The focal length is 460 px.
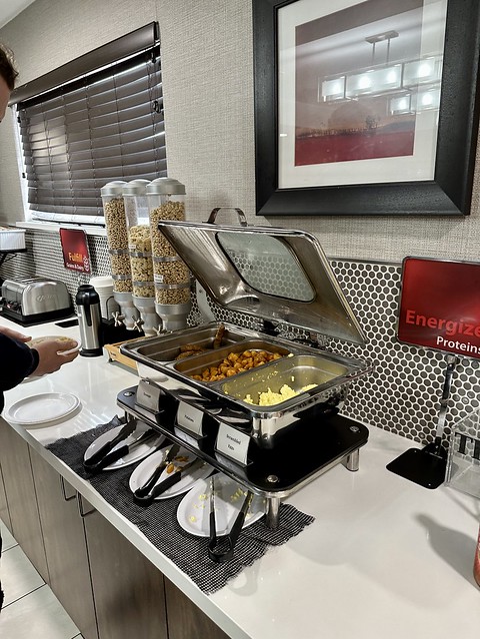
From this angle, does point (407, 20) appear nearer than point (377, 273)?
Yes

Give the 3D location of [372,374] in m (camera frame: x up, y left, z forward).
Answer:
(-0.15, -0.36, 1.25)

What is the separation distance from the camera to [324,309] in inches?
44.9

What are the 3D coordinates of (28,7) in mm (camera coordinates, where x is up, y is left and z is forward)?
(1656, 1121, 2449)

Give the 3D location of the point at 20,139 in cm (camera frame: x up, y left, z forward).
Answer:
(119, 144, 304)

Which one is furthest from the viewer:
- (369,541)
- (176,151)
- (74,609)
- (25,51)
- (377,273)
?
(25,51)

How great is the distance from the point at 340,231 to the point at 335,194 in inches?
3.9

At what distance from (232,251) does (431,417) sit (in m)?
0.68

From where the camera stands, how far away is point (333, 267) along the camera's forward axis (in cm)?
127

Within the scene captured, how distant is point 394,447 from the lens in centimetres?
117

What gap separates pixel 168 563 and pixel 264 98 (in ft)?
3.87

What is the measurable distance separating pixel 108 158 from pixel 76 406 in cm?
148

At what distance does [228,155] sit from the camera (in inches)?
59.2

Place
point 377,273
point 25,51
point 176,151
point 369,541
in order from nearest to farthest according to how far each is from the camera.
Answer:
point 369,541 → point 377,273 → point 176,151 → point 25,51

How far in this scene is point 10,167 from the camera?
3152mm

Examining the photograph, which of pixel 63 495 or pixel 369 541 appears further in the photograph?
pixel 63 495

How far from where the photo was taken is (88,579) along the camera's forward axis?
1239 millimetres

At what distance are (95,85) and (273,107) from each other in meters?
1.45

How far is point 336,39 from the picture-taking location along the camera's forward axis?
44.0 inches

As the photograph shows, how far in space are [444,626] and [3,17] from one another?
3.34 m

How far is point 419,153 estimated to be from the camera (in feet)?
3.35

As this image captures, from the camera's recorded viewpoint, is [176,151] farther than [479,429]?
Yes

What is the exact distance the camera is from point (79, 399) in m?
1.49
